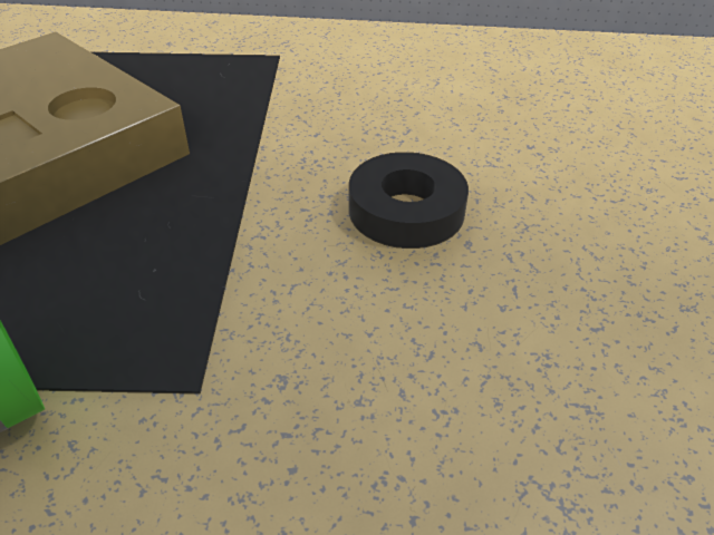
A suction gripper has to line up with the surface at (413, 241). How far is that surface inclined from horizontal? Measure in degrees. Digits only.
90

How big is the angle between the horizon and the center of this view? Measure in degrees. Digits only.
43

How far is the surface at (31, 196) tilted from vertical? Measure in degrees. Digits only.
0

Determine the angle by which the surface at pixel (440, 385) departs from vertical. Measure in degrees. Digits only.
90

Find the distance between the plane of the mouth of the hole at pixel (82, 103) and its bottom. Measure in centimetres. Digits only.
0.8

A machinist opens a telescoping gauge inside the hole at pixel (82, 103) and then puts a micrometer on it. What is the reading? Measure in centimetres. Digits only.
4.1

